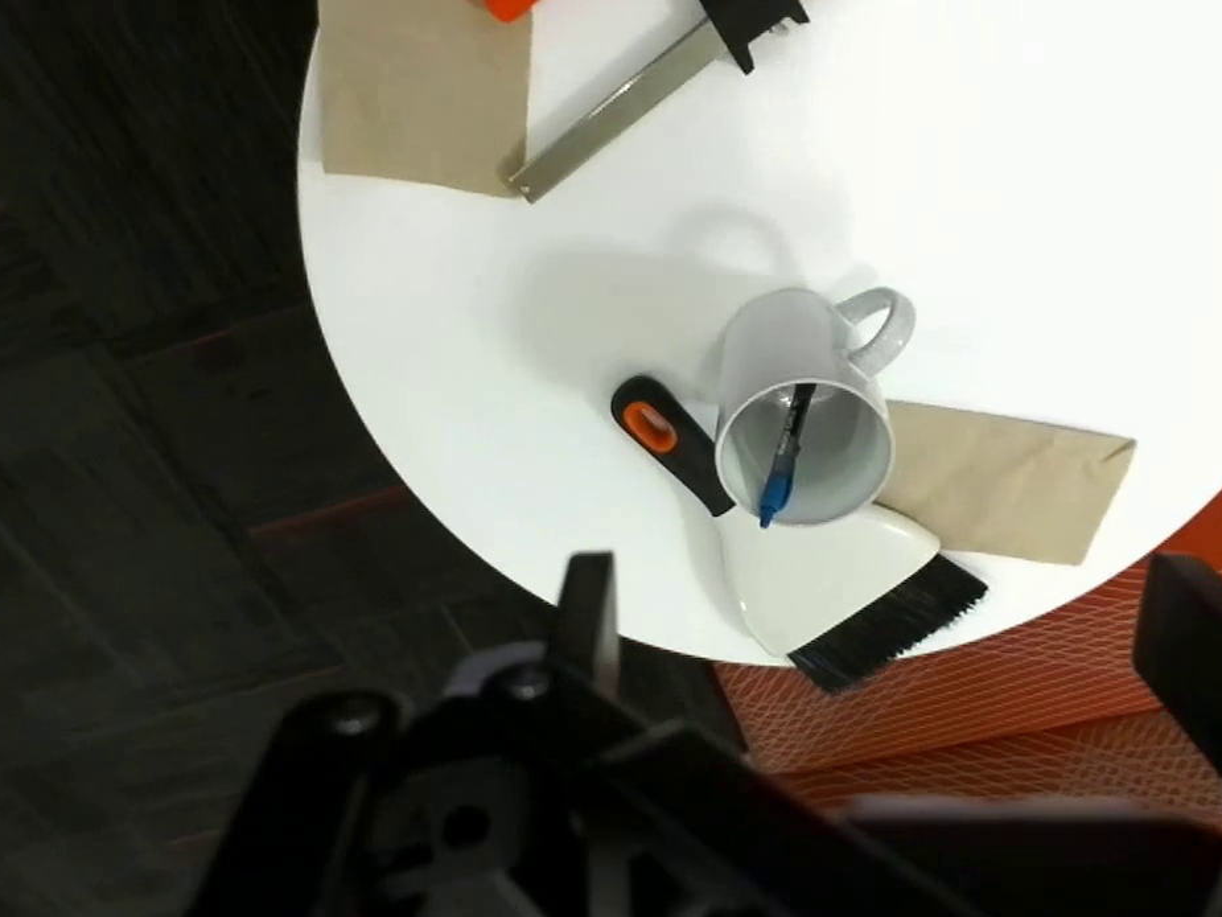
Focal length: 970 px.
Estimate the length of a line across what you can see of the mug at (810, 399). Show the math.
Actual size: about 13.2 cm
Endpoints: (797, 525), (822, 297)
Size in pixels = sqrt((822 - 797)^2 + (525 - 297)^2) = 229 px
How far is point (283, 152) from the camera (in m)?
1.23
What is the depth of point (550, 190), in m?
0.52
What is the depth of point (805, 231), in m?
0.55
